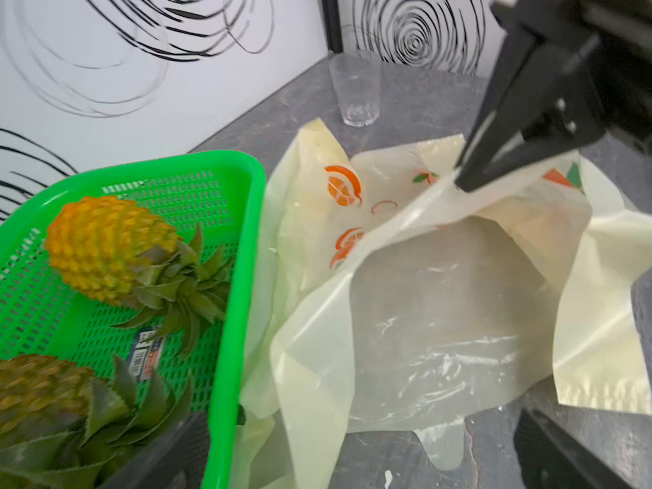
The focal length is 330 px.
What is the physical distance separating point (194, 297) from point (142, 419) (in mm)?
108

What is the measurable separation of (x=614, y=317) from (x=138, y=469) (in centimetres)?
28.5

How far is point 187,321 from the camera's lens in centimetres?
32.2

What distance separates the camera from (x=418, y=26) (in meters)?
0.690

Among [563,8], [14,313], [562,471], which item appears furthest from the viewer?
[14,313]

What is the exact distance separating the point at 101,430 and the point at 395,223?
0.710 feet

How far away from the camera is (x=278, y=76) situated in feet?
2.447

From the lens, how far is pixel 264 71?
716 mm

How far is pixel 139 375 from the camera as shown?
34.0 cm

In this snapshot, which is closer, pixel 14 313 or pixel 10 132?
pixel 14 313

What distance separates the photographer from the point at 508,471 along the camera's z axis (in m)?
0.235

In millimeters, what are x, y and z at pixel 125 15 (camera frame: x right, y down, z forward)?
(-288, -315, 514)

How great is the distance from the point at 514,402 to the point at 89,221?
0.413 m

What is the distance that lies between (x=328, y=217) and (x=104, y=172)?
25.9 centimetres

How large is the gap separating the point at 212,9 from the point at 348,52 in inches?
14.08

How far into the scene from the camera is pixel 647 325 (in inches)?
10.82

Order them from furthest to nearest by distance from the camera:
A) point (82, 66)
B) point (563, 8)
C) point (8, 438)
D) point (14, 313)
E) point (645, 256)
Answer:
1. point (82, 66)
2. point (14, 313)
3. point (8, 438)
4. point (645, 256)
5. point (563, 8)

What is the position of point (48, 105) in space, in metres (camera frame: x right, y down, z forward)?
(-0.367, -0.176, 0.485)

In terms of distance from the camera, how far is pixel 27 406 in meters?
0.236

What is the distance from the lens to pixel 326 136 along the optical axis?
388 mm

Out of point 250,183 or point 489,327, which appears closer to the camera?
point 489,327

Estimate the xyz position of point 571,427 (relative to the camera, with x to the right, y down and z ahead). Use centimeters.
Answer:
(19.1, 13.3, 24.2)

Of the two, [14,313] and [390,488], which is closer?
[390,488]
